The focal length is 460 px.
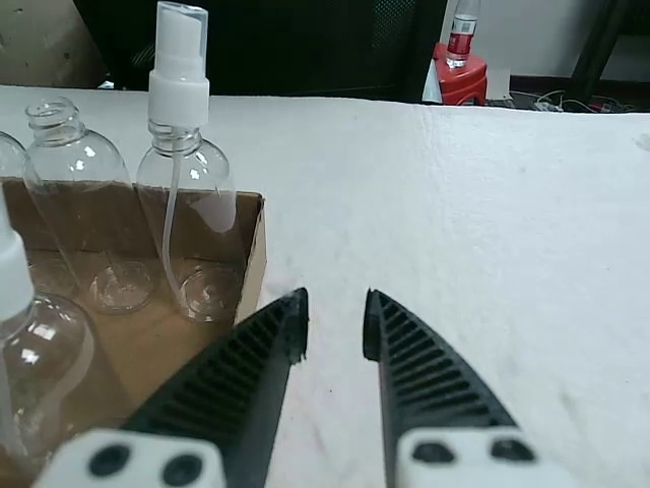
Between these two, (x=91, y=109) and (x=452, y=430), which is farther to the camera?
(x=91, y=109)

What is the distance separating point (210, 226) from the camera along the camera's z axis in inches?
10.06

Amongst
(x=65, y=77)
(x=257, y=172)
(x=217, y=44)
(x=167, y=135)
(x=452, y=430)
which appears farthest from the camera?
(x=65, y=77)

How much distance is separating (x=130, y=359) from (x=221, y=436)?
0.22 metres

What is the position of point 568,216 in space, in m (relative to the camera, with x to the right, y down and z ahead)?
(0.209, -0.025, 0.409)

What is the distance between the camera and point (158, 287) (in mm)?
320

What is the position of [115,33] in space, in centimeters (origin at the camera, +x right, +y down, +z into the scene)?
(-29.3, -28.4, 61.8)

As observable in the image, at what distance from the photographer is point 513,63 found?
195.6 cm

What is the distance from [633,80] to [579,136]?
179.5 centimetres

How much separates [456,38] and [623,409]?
1649 millimetres

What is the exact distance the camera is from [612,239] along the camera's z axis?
1.275 ft

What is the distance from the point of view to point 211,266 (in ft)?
0.94

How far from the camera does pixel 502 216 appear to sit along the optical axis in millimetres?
403

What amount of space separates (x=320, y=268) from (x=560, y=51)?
202.3 cm

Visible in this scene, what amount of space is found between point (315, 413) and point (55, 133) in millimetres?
194

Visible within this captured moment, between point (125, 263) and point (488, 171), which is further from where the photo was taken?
point (488, 171)

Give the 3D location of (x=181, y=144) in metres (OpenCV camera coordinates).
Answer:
(-0.073, -0.048, 0.221)

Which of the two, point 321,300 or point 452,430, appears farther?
point 321,300

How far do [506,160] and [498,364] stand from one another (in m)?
0.26

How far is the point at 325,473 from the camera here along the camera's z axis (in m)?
0.23

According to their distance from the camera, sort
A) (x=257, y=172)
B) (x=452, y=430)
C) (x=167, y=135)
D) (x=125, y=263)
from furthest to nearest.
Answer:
(x=257, y=172) → (x=125, y=263) → (x=167, y=135) → (x=452, y=430)

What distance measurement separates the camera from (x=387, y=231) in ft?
1.24

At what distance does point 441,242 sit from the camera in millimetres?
372
